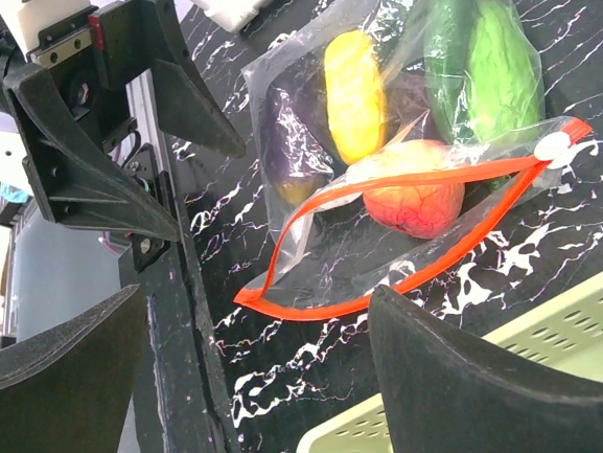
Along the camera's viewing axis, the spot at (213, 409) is 0.434 meters out.
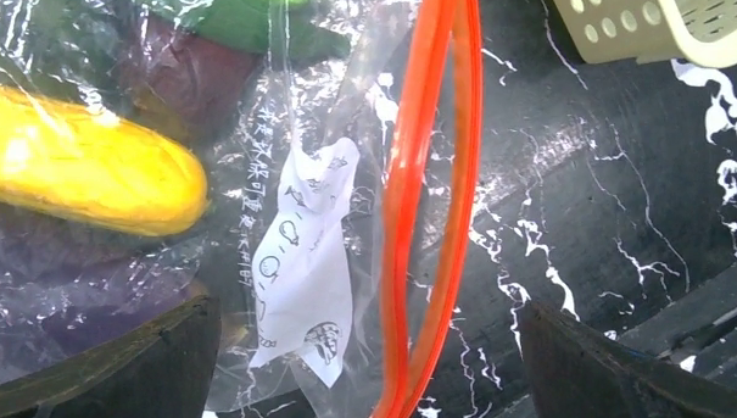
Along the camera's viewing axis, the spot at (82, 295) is 0.195 meters out.
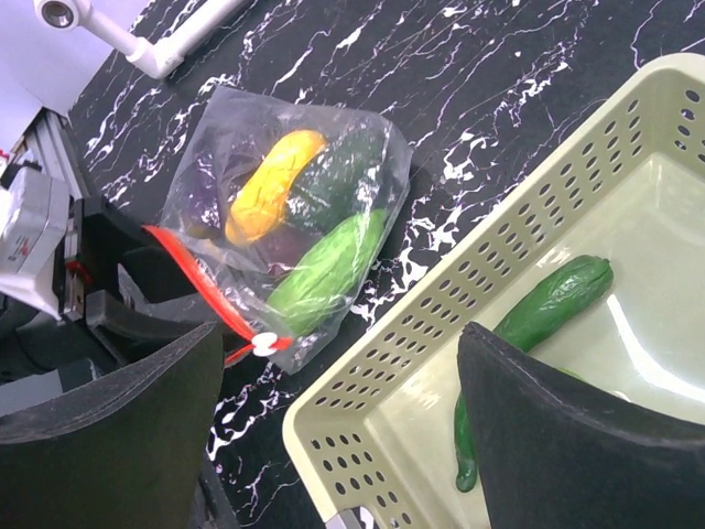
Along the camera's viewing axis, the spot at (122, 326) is 0.263 meters out.
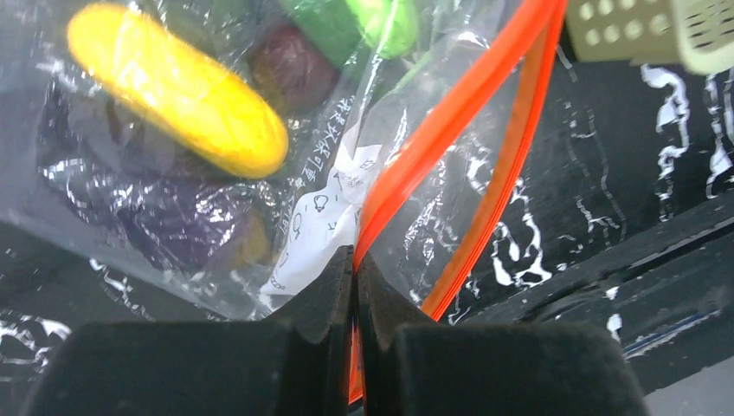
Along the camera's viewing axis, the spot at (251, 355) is 0.032 meters out.
